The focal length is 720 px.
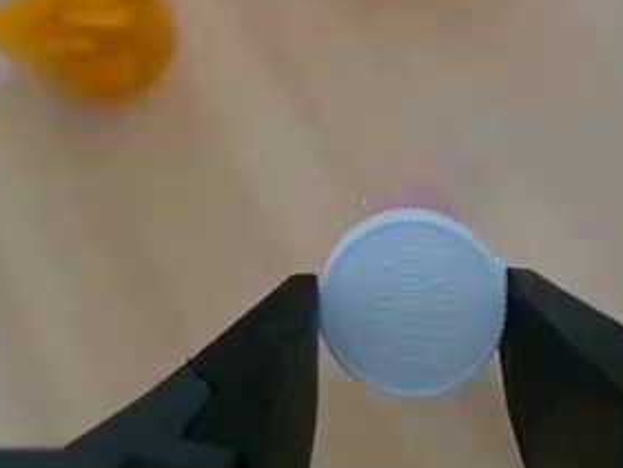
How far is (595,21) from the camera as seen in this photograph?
0.165 meters

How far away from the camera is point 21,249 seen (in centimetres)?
18.3

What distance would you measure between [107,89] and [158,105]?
0.013 meters

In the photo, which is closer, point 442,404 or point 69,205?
point 442,404

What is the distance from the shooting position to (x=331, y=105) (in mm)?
174

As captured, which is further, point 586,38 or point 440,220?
point 586,38

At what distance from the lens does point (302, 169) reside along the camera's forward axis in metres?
0.173

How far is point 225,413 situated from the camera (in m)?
0.066

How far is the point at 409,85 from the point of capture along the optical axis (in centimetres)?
17.1

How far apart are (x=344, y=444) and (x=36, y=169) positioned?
104 mm

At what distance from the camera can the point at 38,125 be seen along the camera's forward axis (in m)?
0.189

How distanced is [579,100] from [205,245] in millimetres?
95

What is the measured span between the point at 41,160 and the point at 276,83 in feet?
0.212

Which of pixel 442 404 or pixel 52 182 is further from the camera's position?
pixel 52 182

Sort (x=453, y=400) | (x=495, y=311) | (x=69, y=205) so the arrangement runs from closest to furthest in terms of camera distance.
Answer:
1. (x=495, y=311)
2. (x=453, y=400)
3. (x=69, y=205)

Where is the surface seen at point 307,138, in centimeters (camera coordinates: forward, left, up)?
(17.4, 0.1, 2.3)

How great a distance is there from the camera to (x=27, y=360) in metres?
0.178

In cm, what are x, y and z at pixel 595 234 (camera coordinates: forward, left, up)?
(15.7, -6.3, 0.0)

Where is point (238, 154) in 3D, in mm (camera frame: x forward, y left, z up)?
(177, 18, 20)

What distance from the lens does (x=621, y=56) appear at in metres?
0.162

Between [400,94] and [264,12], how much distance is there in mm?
42

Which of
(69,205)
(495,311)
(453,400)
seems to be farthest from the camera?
(69,205)

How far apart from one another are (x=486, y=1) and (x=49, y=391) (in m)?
0.142
